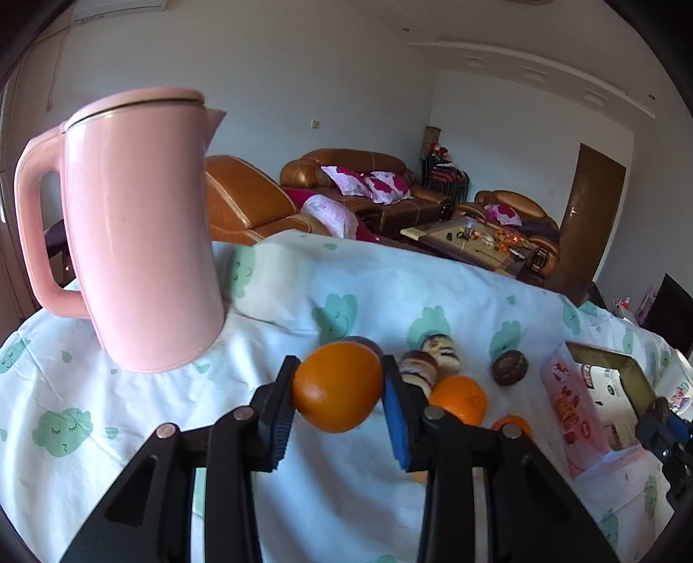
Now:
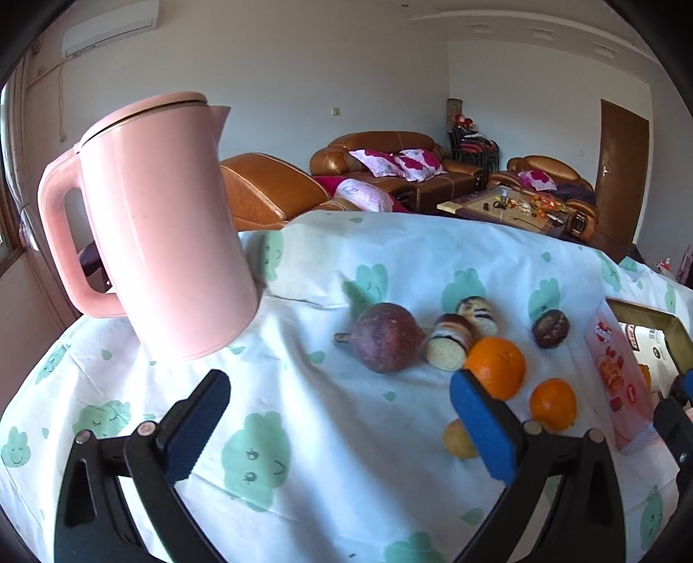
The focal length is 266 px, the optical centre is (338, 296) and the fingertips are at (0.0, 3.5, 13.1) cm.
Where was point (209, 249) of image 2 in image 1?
[183, 263]
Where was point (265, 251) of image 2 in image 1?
[235, 266]
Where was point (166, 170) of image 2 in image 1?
[151, 173]
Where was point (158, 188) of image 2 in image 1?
[140, 191]
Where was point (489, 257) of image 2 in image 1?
[456, 296]
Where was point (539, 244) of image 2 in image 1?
[505, 286]
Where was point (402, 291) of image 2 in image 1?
[370, 323]
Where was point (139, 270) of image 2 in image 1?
[109, 273]
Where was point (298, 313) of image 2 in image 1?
[266, 335]
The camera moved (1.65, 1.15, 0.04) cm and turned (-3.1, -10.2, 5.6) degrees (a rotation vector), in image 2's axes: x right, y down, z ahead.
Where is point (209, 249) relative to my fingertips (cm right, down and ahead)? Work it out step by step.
Match in image 1: (183, 263)
Lens distortion: too large to triangulate
Depth ~ 19.5 cm
Right of the camera ~ -10.5 cm
Down from the camera ~ -3.8 cm
From the fingertips = (right, down, depth) - fingertips = (-10.5, -3.8, 19.5) - (0.0, 3.5, 13.1) = (-10.5, -7.3, 6.4) cm
Between the fingers? no
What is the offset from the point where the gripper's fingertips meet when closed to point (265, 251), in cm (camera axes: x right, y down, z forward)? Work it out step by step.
Match in image 1: (235, 266)
Lens distortion: too large to triangulate
Depth ~ 28.7 cm
Right of the camera ~ -8.2 cm
Down from the camera ~ -5.1 cm
From the fingertips = (right, down, depth) - fingertips = (-8.2, -5.1, 28.7) - (0.0, 3.5, 13.1) = (-8.2, -8.6, 15.6) cm
Between the fingers? no
